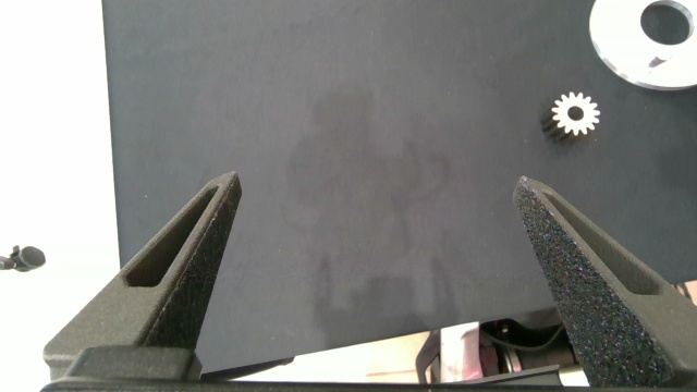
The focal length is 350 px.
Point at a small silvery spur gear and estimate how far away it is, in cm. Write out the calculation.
Location: (572, 120)
Edges: (571, 93), (571, 135)
Size in the image = 135 - 93 = 42 px
True size ≈ 4.1 cm
Distance from the camera = focal length · true size / size in the image = 350 · 4.1 / 42 = 34.2 cm
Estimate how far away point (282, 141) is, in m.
0.38
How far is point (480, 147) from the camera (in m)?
0.36
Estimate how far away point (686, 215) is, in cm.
33.0
